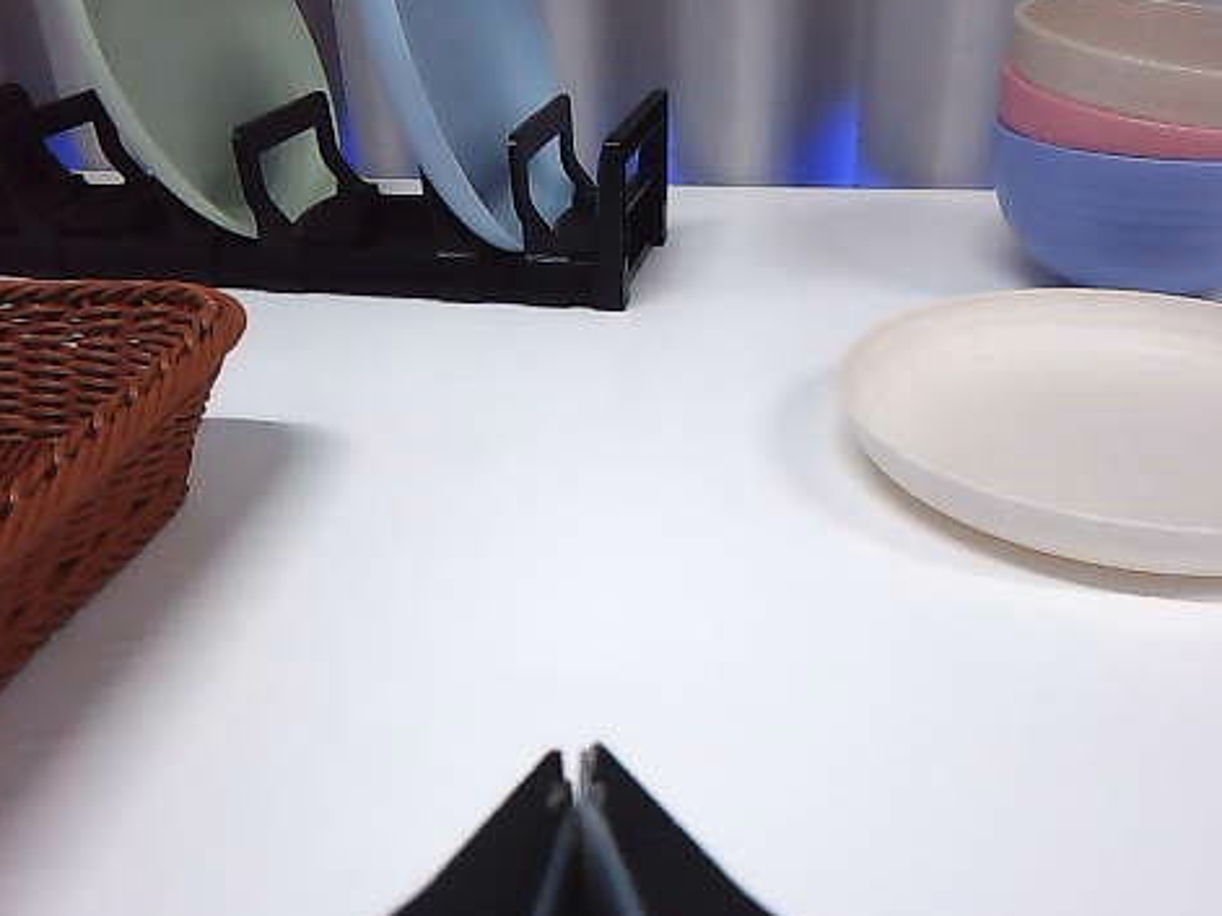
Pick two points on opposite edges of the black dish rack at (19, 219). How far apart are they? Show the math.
Actual size: about 9.1 cm
Opposite edges: (274, 290), (276, 111)
Size in the image = sqrt((276 - 274)^2 + (290 - 111)^2) = 179 px
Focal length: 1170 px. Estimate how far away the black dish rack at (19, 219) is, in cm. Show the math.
Depth = focal length * actual size / size in the image = 1170 * 9.1 / 179 = 59.5 cm
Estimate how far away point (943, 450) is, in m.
0.42
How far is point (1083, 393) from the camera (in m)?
0.45
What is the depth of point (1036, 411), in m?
0.44
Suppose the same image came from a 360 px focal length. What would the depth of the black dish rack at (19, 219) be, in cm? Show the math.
Depth = focal length * actual size / size in the image = 360 * 9.1 / 179 = 18.3 cm
